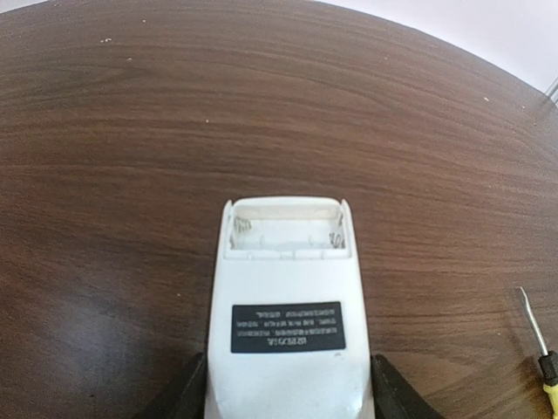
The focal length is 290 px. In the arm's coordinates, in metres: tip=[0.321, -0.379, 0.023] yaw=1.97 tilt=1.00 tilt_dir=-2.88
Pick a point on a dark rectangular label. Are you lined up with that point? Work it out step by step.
Dark rectangular label: at (282, 327)
Spot straight below the gripper: (289, 370)
Gap right in the picture ≈ -0.007 m
Gap up in the picture ≈ 0.013 m
Picture right, in the arm's axes = (cos(yaw), sin(yaw)) = (cos(1.97), sin(1.97)) = (-0.389, 0.921)
Picture up, in the arm's axes = (-sin(yaw), cos(yaw)) = (-0.921, -0.389)
Move = gap right × picture right + gap up × picture up = -0.007 × (-0.389, 0.921) + 0.013 × (-0.921, -0.389) = (-0.009, -0.012) m
Target = tip + move = (0.321, -0.379) + (-0.009, -0.012) = (0.312, -0.391) m
Distance to move = √((-0.009)² + (-0.012)²) = 0.015 m
Lined up (within 0.02 m)? 0.015 < 0.02, so yes
